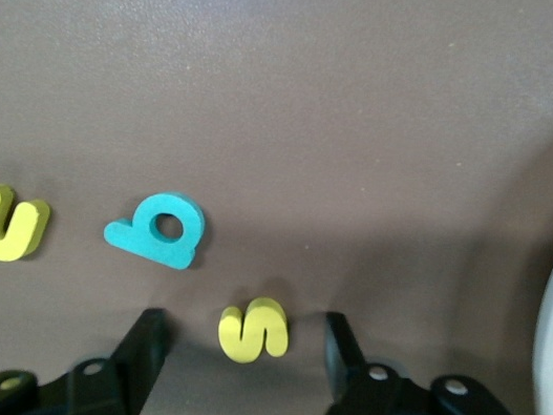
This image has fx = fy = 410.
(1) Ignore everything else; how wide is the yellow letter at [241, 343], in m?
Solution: Something like 0.025 m.
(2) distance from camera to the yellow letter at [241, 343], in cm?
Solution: The yellow letter at [241, 343] sits about 14.5 cm away.
